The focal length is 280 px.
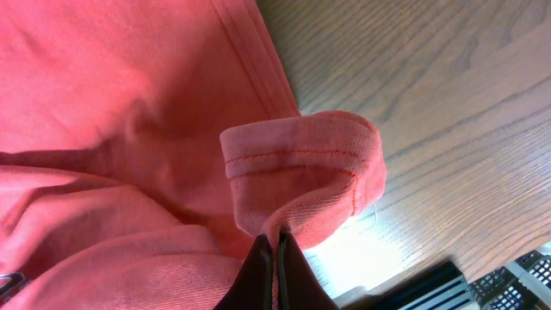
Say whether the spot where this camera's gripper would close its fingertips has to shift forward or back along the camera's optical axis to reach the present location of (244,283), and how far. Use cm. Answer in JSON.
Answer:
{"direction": "back", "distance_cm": 3.3}

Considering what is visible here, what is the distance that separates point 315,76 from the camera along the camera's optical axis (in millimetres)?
209

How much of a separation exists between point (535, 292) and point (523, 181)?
4.139ft

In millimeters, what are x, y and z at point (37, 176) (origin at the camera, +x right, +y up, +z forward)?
(-172, -17, 202)

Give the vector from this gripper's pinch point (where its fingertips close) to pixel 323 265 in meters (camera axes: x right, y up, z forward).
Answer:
(0.053, -0.083, 0.199)

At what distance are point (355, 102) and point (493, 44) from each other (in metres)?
0.120

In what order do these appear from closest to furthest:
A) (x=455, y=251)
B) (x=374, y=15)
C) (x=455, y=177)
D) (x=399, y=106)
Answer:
(x=374, y=15)
(x=399, y=106)
(x=455, y=177)
(x=455, y=251)

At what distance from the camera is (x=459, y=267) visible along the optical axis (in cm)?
33.0

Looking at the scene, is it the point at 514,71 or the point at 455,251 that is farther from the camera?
the point at 455,251

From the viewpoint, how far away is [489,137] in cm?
25.8

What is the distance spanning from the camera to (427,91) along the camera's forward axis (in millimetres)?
229

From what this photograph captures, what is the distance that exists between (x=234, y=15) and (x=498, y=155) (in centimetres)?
27.5

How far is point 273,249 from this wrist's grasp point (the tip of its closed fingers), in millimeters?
12

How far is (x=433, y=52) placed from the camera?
21.6cm

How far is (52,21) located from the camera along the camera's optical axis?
6.70 inches

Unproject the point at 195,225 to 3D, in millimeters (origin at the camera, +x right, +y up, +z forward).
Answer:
(-61, -56, 220)

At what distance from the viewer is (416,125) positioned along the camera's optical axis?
0.789ft

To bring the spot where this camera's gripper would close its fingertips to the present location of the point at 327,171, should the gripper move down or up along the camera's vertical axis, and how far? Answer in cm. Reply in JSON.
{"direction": "up", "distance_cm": 2.7}

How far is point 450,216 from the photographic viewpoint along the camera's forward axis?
29.3cm

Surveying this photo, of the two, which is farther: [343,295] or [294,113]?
[343,295]

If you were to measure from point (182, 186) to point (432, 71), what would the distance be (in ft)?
0.726

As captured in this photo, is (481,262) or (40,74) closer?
(40,74)

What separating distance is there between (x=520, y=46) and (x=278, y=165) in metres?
0.239

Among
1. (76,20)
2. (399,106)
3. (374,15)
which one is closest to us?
(76,20)

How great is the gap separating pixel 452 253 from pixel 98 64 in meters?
0.390

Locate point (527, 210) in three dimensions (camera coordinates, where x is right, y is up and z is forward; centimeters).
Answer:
(28.2, -6.3, 30.7)

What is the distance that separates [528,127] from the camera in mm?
260
